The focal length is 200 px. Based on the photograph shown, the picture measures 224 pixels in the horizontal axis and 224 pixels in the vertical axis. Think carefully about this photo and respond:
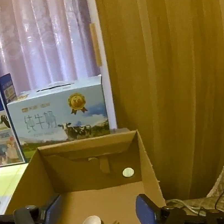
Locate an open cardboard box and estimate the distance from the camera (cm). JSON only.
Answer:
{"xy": [88, 144], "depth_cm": 40.0}

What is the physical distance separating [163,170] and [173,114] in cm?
24.0

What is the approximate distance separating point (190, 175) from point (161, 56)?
515mm

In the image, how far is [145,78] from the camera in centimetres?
67.3

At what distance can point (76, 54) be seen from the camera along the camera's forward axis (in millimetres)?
1369

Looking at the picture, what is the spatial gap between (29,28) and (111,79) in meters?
0.99

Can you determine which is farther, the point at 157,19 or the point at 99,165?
the point at 157,19

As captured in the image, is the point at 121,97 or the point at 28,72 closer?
the point at 121,97

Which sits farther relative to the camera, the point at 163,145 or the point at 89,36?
the point at 89,36

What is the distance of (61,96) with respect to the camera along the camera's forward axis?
528mm

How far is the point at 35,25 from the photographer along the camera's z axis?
1.30 m

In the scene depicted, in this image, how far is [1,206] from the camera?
41.7cm

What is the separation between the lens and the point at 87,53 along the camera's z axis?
1.38 m

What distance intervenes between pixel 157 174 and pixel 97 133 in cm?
38.5

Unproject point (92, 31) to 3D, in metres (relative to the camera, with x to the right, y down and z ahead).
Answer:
(-0.086, -0.395, 0.956)

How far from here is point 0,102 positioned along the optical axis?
522 mm

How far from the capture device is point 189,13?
61.2 centimetres

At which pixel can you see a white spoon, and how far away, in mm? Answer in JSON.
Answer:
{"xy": [92, 222], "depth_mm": 335}

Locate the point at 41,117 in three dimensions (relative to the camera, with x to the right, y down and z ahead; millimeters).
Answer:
(-190, 11, 543)
